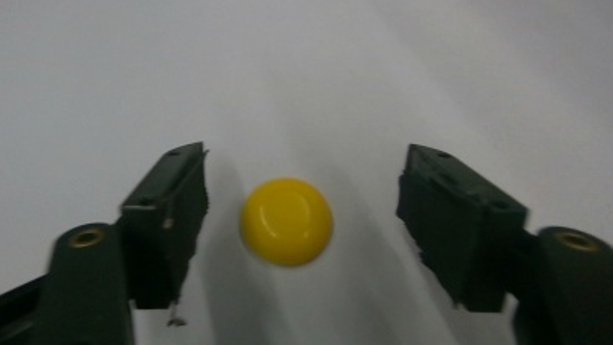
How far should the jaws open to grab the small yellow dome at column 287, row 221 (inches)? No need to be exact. 1 in
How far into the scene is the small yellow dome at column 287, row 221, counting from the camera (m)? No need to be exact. 0.11 m
